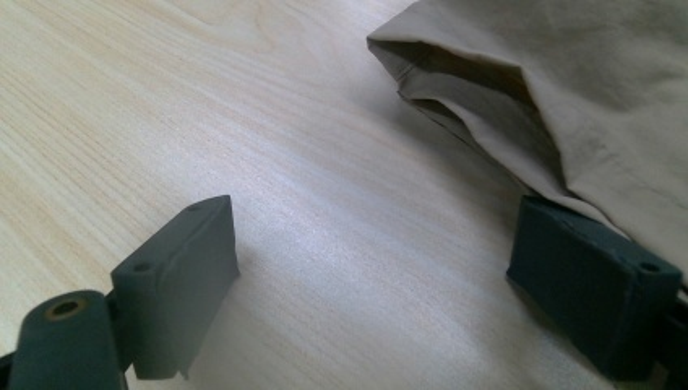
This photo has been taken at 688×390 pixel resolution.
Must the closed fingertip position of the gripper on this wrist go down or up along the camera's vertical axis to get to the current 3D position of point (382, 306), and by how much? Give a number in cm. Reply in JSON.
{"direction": "down", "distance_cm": 2.5}

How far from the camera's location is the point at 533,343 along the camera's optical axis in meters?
0.094

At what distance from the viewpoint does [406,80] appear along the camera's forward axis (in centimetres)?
11.0

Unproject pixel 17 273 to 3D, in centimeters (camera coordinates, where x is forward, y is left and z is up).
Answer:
(10.3, 9.6, -2.3)

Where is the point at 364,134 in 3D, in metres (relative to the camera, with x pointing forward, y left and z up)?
(0.127, -0.007, 0.022)

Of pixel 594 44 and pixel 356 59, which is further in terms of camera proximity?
pixel 356 59

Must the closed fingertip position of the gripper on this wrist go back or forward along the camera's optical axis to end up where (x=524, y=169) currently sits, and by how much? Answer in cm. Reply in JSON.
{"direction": "back", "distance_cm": 2.2}

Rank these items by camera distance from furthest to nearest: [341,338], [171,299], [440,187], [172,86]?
[172,86], [440,187], [341,338], [171,299]

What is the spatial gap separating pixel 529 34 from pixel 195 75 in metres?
0.123

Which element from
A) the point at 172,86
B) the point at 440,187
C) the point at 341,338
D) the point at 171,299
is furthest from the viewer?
the point at 172,86

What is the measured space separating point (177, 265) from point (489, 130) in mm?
84

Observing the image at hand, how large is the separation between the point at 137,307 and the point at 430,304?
0.237ft

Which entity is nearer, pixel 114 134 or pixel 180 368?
pixel 180 368

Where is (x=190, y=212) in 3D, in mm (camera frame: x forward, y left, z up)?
(81, 35, -4)

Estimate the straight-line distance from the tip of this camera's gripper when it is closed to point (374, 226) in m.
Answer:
0.004

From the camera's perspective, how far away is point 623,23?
0.106 m

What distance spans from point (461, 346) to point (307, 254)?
49 millimetres

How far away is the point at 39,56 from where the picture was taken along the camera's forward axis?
0.146 m

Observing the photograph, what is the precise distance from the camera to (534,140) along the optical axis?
0.315 feet

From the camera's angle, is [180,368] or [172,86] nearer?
[180,368]

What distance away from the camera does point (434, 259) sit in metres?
0.105

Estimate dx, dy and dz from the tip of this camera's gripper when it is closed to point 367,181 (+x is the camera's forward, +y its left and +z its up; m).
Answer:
(0.005, 0.001, 0.011)

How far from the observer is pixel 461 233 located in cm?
10.9

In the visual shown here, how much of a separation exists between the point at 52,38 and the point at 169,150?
8.7cm

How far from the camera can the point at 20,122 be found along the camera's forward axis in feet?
0.426

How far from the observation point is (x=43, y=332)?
2.04 inches

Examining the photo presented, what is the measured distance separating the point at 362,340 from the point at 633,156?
90 mm
